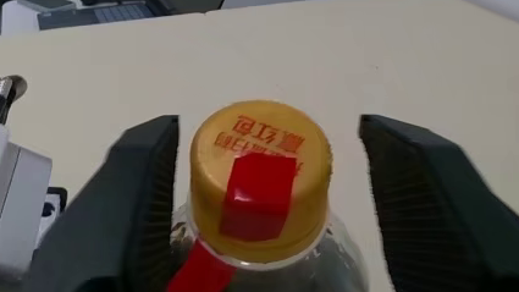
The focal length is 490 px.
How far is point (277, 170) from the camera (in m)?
0.08
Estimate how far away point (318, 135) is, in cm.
8.6
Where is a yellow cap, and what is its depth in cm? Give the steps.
Location: (271, 127)
Opposite edges: (261, 100), (261, 262)
Apparent span = 262 - 100 = 162 px
Actual span ~ 2.9 cm
Distance from the camera = focal length * actual span / apparent span = 490 * 2.9 / 162 = 8.8 cm
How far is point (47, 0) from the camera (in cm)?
96.8
